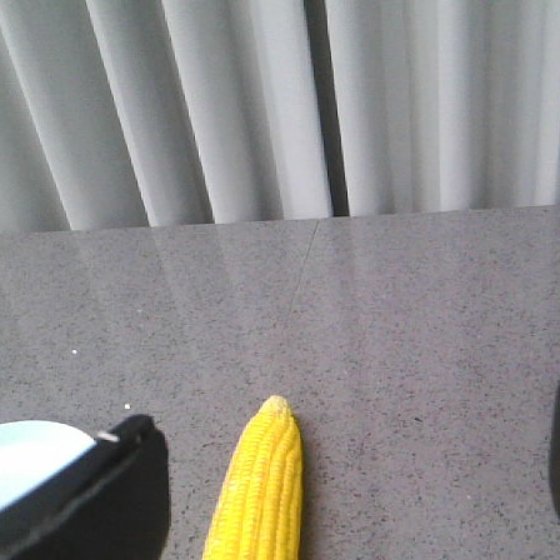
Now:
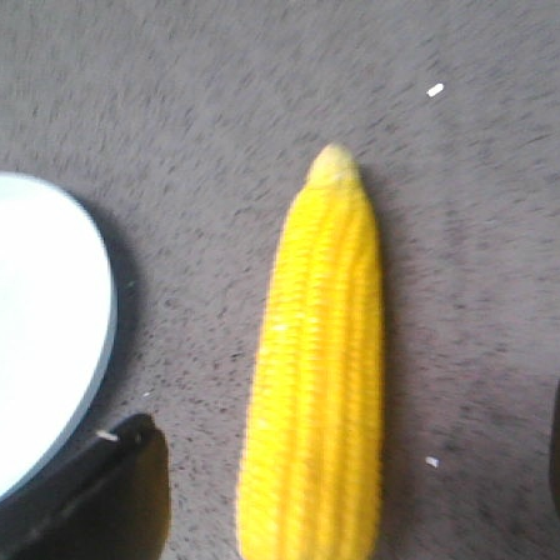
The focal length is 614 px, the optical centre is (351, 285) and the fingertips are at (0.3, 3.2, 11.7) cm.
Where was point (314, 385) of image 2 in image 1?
[254, 515]
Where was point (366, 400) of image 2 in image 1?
[288, 532]
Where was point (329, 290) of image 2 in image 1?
[268, 464]
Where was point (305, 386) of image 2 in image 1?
[248, 516]
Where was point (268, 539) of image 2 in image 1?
out of view
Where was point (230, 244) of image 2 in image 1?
[196, 465]
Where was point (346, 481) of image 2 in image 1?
out of view
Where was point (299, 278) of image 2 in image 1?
[249, 458]
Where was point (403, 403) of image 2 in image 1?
[314, 559]
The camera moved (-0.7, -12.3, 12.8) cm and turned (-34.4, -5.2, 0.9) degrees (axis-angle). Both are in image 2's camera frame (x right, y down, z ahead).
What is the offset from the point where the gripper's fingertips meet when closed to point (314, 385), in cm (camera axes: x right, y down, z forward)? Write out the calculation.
In image 1: (254, 515)
Lens distortion: small
Corrected for the turn = (254, 515) rotated by (34.4, 5.2, -0.9) degrees = (315, 134)
Parallax in y = 134 - 385 = -251 px
Pixels from centre = 134 - 285 = -151 px
Depth = (focal length * move down - pixels from centre * move ahead) / parallax = (614 * (-12.3) - (-151) * 12.8) / (-251) = (-7552.2 - (-1932.8)) / (-251) = -5619.4 / (-251) = 22.4 cm
Right of the camera = (x - centre x) * depth / focal length = (314 - 351) * 22.4 / 614 = -1.3 cm
Down from the camera = (y - centre y) * depth / focal length = (385 - 285) * 22.4 / 614 = 3.6 cm
Offset = (right, down, depth) - fingertips = (-1.3, 3.6, 22.4) - (0.3, 3.2, 11.7) = (-1.6, 0.4, 10.7) cm
Between the fingers? no
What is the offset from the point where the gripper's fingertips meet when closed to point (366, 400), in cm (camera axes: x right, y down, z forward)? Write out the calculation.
In image 1: (288, 532)
Lens distortion: small
Corrected for the turn = (288, 532) rotated by (34.4, 5.2, -0.9) degrees = (348, 149)
Parallax in y = 149 - 400 = -251 px
Pixels from centre = 149 - 285 = -136 px
Depth = (focal length * move down - pixels from centre * move ahead) / parallax = (614 * (-12.3) - (-136) * 12.8) / (-251) = (-7552.2 - (-1740.8)) / (-251) = -5811.4 / (-251) = 23.2 cm
Right of the camera = (x - centre x) * depth / focal length = (366 - 351) * 23.2 / 614 = 0.6 cm
Down from the camera = (y - centre y) * depth / focal length = (400 - 285) * 23.2 / 614 = 4.3 cm
Offset = (right, down, depth) - fingertips = (0.6, 4.3, 23.2) - (0.3, 3.2, 11.7) = (0.3, 1.1, 11.5) cm
Between the fingers? no
